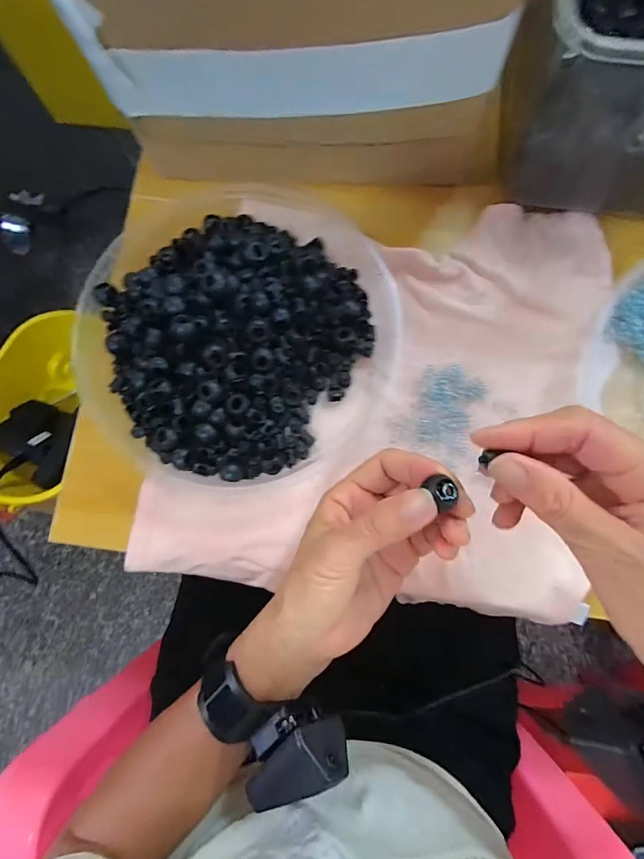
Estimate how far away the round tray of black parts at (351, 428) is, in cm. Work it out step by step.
Edges: (72, 338), (400, 338)
Physical span ≈ 24.4 cm
Apparent span = 400 − 72 = 328 px
Focal length ≈ 410 px
Distance = focal length × physical span ÷ apparent span = 410 × 24.4 ÷ 328 = 30.5 cm
